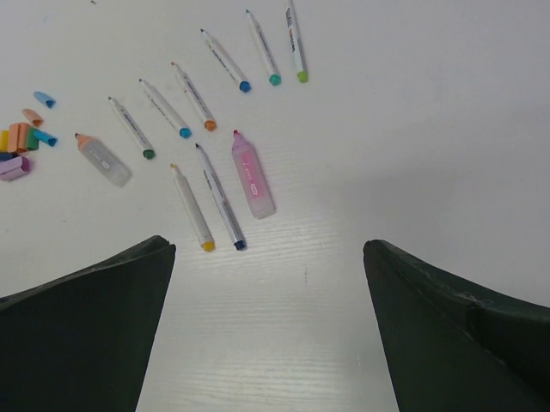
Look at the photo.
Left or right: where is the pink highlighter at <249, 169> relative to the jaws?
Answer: left
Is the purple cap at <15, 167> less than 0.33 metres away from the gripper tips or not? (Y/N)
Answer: N
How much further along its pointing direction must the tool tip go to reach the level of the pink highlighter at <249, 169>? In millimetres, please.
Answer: approximately 176 millimetres
